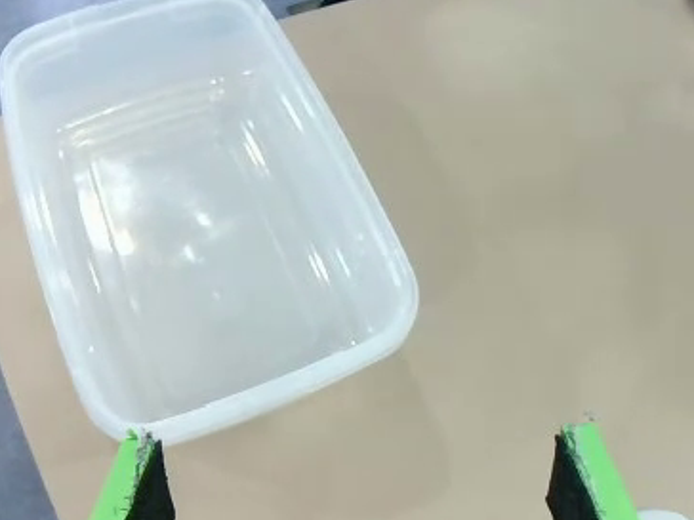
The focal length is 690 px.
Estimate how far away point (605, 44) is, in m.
0.71
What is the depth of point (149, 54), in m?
0.54
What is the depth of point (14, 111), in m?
0.44
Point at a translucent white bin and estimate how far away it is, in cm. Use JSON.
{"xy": [224, 269], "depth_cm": 51.6}
